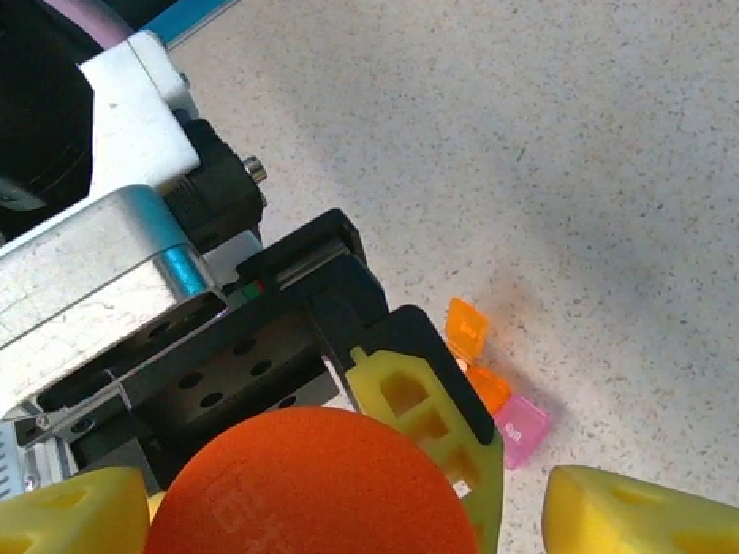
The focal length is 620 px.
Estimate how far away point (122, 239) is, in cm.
10.3
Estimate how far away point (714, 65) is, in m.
0.43
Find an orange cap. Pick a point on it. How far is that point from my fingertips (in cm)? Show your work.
Where the fingertips would meet: pixel (345, 497), depth ≈ 9.3 cm
Orange cap: pixel (310, 523), depth ≈ 8.3 cm
Forward = object depth - fingertip depth = 8.3 - 9.3 = -1.0 cm
Right of the fingertips ≈ -0.5 cm
Down from the fingertips ≈ 0.0 cm
Distance = √(forward² + right² + down²) = √((-1.0)² + (-0.5)² + 0.0²) = 1.1 cm
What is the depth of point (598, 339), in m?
0.39
